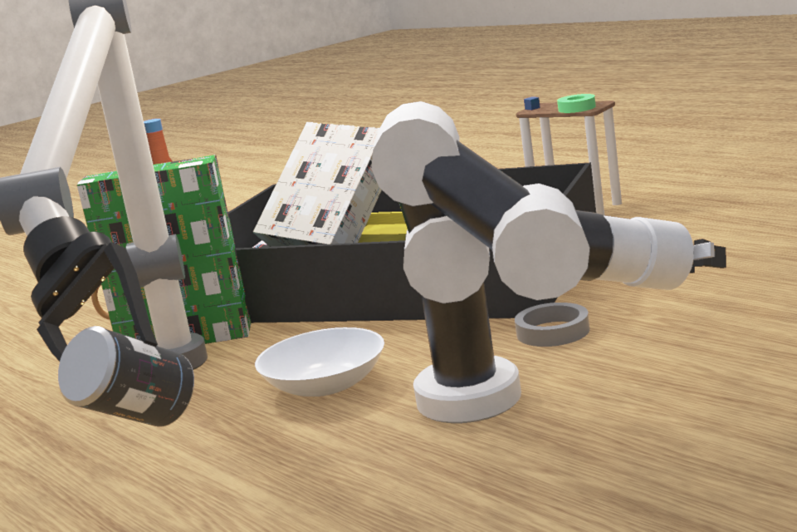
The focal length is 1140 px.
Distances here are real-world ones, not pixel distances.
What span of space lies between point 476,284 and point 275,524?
340 millimetres

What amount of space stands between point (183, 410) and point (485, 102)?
2335 mm

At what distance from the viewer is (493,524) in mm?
1093

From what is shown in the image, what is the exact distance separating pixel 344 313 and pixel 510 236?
598mm

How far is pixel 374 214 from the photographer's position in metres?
1.917

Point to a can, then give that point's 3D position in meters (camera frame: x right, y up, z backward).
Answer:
(125,377), at (-0.245, -0.100, -1.023)

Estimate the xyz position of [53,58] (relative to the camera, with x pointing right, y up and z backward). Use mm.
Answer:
(-1386, 832, -4573)

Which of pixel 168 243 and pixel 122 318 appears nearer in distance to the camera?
pixel 168 243

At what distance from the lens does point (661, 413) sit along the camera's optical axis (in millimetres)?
1260

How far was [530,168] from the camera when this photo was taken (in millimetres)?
1939

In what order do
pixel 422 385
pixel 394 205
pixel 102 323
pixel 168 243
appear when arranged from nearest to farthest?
1. pixel 422 385
2. pixel 168 243
3. pixel 102 323
4. pixel 394 205

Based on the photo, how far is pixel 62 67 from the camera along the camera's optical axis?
1.382 m

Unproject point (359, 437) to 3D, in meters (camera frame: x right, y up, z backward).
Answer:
(-0.045, -0.199, -1.320)

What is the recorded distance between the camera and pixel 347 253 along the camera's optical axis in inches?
65.53

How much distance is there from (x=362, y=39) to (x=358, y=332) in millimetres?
4092

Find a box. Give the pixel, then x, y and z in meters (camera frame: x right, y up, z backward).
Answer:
(323,189), at (-0.118, 0.120, -1.781)

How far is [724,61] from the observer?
333.6cm

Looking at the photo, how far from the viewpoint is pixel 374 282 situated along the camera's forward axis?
5.463ft

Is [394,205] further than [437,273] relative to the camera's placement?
Yes
